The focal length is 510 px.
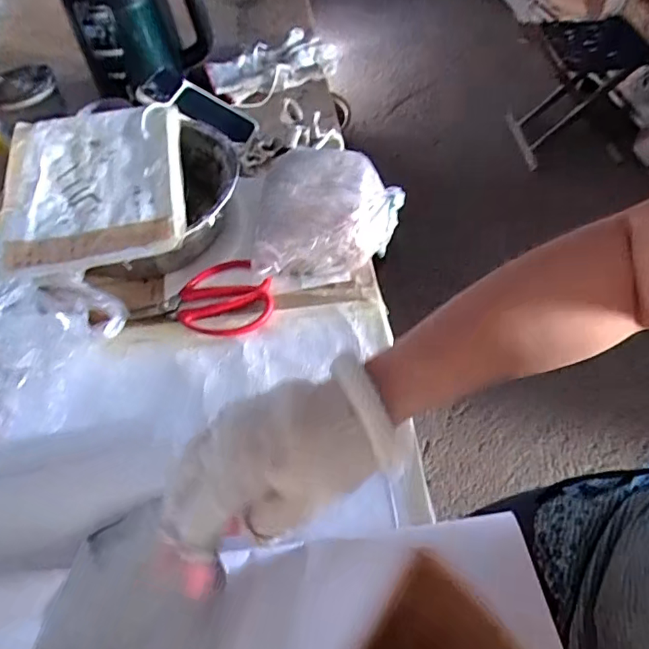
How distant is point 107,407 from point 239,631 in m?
0.22

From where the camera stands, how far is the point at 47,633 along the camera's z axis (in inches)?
12.21

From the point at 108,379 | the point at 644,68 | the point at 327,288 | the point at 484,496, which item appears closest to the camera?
the point at 108,379

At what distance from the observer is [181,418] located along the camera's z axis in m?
0.46

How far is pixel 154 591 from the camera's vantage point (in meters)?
0.33

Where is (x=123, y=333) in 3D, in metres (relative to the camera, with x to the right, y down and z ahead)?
(-0.194, 0.008, 0.497)

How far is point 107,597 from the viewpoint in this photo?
32.5 cm

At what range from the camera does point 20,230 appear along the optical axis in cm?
47.7

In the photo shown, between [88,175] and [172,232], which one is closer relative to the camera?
[172,232]

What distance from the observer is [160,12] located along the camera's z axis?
0.68 meters

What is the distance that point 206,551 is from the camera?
267mm

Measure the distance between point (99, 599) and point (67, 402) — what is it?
184 mm

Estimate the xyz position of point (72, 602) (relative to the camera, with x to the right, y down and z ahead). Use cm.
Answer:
(-15.7, 17.3, 32.1)

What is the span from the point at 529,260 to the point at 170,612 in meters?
0.32

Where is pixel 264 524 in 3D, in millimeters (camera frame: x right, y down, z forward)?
(-32, 106, 273)

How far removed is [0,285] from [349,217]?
1.017ft

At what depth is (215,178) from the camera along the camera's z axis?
59.2 cm

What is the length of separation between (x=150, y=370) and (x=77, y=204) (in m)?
0.18

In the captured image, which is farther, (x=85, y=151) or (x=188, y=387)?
(x=85, y=151)

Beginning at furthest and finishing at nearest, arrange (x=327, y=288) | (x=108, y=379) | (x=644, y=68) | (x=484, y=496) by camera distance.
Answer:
(x=644, y=68) > (x=484, y=496) > (x=327, y=288) > (x=108, y=379)

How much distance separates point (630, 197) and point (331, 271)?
70.72 inches

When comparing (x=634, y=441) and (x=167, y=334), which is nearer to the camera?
(x=167, y=334)

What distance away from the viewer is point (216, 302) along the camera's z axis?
20.41 inches
